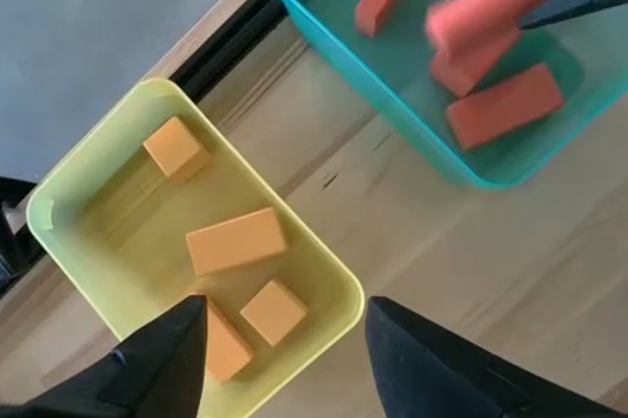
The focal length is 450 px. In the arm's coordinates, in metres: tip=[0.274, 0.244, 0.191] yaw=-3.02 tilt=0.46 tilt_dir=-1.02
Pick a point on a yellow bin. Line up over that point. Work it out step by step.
Yellow bin: pixel (69, 214)
Where the gripper would land: (330, 287)
Gap right in the picture ≈ -0.179 m
Gap up in the picture ≈ 0.051 m
Picture right, in the arm's axes = (cos(yaw), sin(yaw)) = (cos(-3.02), sin(-3.02)) = (-0.993, -0.121)
Picture up, in the arm's axes = (-sin(yaw), cos(yaw)) = (0.121, -0.993)
Move = gap right × picture right + gap up × picture up = -0.179 × (-0.993, -0.121) + 0.051 × (0.121, -0.993) = (0.184, -0.029) m
New position = tip + move = (0.274, 0.244) + (0.184, -0.029) = (0.458, 0.215) m
Length of the move = √(0.184² + (-0.029)²) = 0.186 m
Lined up before moving (within 0.02 m)? 0.186 ≥ 0.02, so no
